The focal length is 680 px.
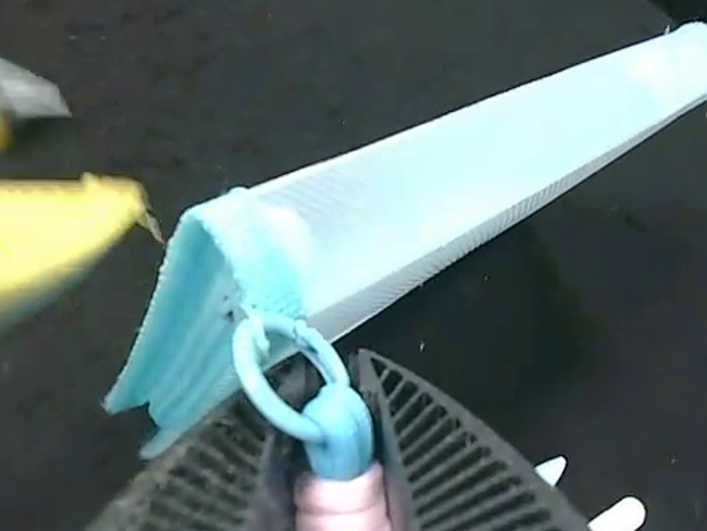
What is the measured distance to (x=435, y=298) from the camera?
12.08 inches

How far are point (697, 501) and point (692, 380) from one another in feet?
0.186

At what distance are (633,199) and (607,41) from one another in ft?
0.357

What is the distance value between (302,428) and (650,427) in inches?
9.79

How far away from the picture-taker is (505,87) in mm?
369

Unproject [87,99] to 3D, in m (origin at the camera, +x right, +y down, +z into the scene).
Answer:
(-0.117, -0.073, 0.309)

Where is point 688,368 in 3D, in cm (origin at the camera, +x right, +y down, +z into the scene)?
(16.3, 5.0, 32.1)

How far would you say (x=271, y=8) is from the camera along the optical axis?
35.5cm

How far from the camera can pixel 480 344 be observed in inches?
11.89

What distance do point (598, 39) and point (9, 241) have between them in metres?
0.362

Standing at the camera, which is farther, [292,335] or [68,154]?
[68,154]

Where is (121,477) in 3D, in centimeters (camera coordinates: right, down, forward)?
(-8.4, 7.7, 24.8)

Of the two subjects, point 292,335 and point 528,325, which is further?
point 528,325

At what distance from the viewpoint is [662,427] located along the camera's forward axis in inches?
12.03

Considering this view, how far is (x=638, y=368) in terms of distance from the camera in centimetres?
31.5

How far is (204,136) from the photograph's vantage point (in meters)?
0.314

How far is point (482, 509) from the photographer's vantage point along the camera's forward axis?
0.091 meters

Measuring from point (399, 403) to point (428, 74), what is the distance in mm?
273

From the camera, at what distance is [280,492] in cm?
10.5

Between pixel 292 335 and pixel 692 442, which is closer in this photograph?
pixel 292 335

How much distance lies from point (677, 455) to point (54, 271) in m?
0.276
